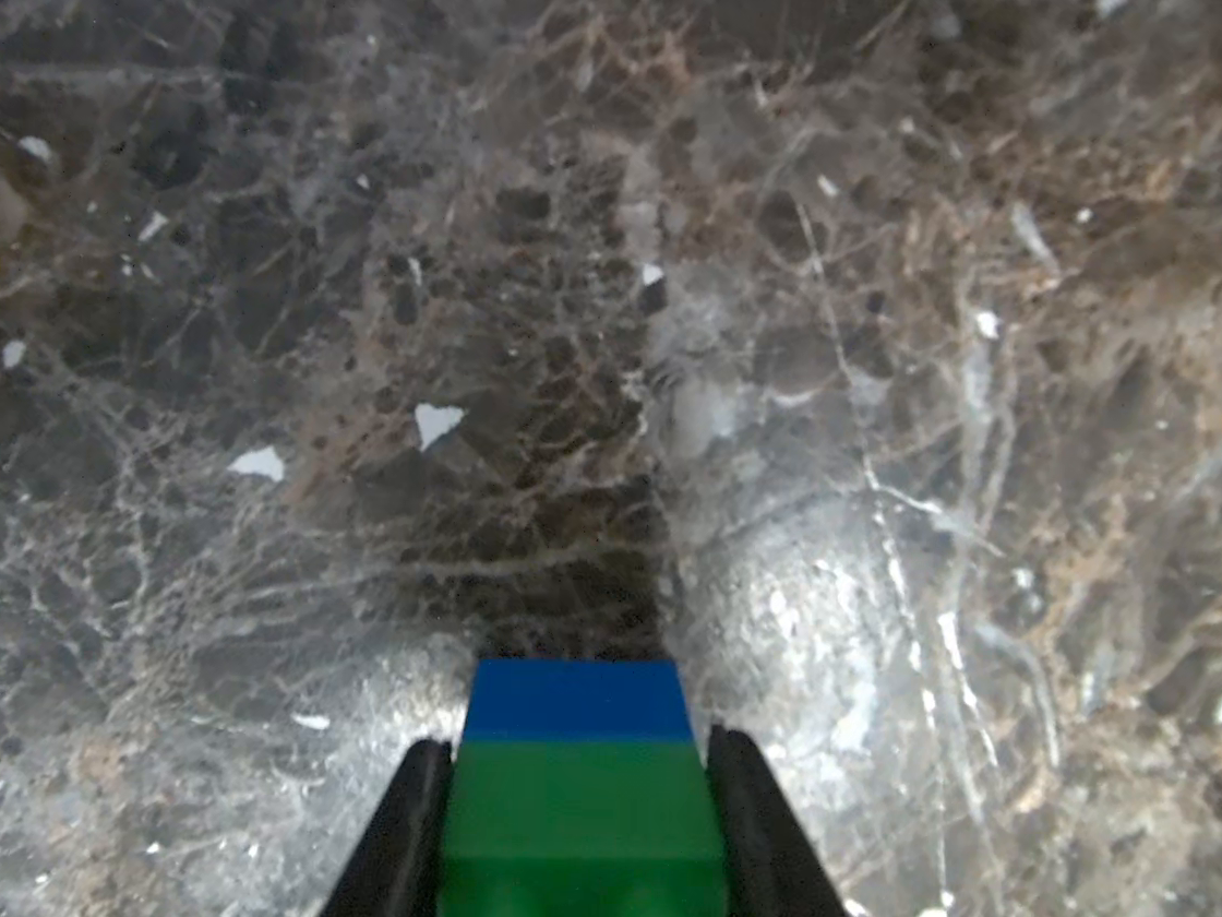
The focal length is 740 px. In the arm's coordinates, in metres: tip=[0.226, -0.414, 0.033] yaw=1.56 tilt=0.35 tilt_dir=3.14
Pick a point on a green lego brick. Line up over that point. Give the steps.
Green lego brick: at (585, 855)
Where the gripper would land: (563, 766)
Gap right in the picture ≈ 0.003 m
Gap up in the picture ≈ 0.007 m (measured in the arm's xy plane; from this camera angle, the point appears below the landing spot)
Picture right, in the arm's axes = (cos(yaw), sin(yaw)) = (cos(1.56), sin(1.56)) = (0.011, 1.000)
Picture up, in the arm's axes = (-sin(yaw), cos(yaw)) = (-1.000, 0.011)
Move = gap right * picture right + gap up * picture up = 0.003 * (0.011, 1.000) + 0.007 * (-1.000, 0.011) = (-0.007, 0.003) m
Target = tip + move = (0.226, -0.414) + (-0.007, 0.003) = (0.219, -0.411) m
Length of the move = sqrt((-0.007)^2 + 0.003^2) = 0.008 m
Lined up before the move (within 0.02 m)? 0.008 < 0.02, so yes
